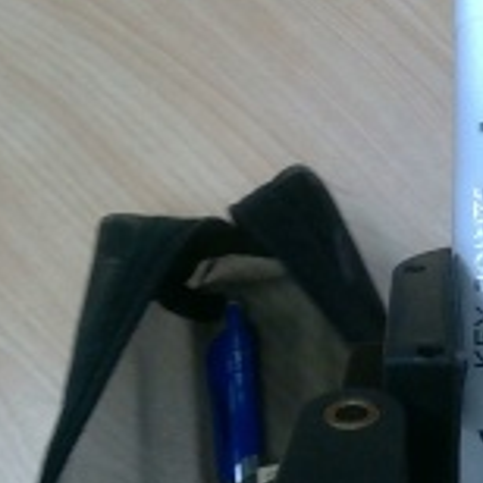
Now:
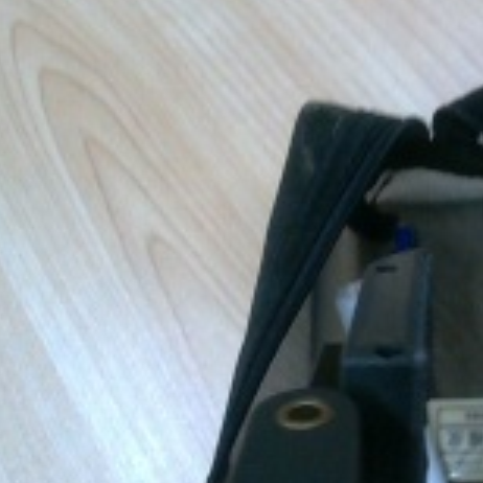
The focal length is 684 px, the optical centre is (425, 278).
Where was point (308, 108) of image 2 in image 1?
[107, 219]
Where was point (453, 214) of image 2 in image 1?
[274, 289]
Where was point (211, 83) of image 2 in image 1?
[33, 188]
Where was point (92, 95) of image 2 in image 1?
out of view
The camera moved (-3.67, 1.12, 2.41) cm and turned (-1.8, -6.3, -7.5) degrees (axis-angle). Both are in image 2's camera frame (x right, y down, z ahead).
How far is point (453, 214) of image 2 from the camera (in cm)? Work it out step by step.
Same point in image 1: (274, 289)
Lens distortion: small
Corrected for the turn = (274, 289) rotated by (1.8, 6.3, 7.5) degrees = (352, 253)
Shift in x = 352 − 453 = -101 px
Pixels from centre = 352 − 425 = -73 px
Depth = (focal length × move right − pixels from centre × move ahead) / shift = (684 × (-3.67) − (-73) × 2.41) / (-101) = (-2510.28 − (-175.93)) / (-101) = -2334.35 / (-101) = 23.1 cm
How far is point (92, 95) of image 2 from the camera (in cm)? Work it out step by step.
Same point in image 1: out of view, so can't triangulate
Estimated depth ≈ 25.1 cm
